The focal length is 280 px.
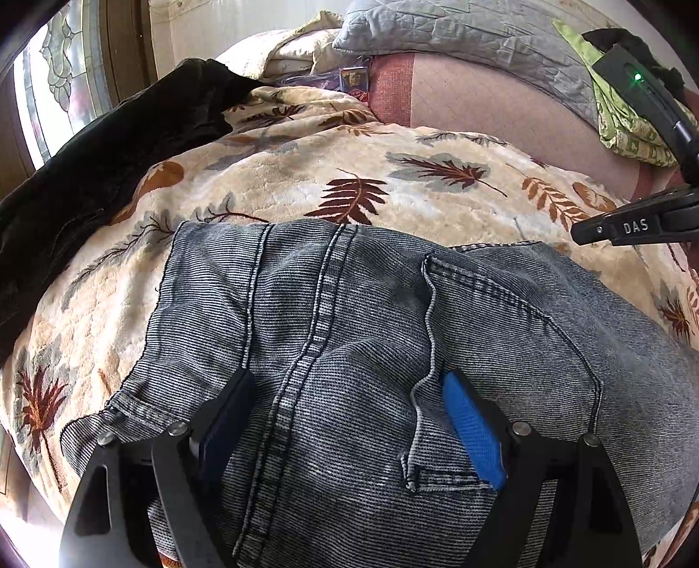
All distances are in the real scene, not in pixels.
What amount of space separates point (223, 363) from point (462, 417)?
0.096 meters

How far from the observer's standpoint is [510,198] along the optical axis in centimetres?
27.7

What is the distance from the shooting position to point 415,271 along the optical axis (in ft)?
0.436

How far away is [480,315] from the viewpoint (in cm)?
12.7

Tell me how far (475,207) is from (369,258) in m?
0.179

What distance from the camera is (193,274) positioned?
13.0 centimetres

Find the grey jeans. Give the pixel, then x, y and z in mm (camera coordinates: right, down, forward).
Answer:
(394, 350), at (17, 26, 104)

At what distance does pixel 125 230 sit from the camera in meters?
0.221

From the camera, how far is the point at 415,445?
81 mm

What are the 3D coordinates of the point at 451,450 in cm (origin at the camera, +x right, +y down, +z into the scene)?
(3.6, 5.8, 8.0)

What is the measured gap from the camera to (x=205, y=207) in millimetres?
228

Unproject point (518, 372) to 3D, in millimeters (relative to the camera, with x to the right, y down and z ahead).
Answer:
(82, 41, 109)

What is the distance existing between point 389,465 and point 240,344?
75 millimetres

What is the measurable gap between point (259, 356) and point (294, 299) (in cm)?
2.8

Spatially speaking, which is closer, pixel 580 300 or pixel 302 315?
pixel 302 315

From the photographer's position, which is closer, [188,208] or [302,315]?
[302,315]

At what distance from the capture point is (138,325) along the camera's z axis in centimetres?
14.2
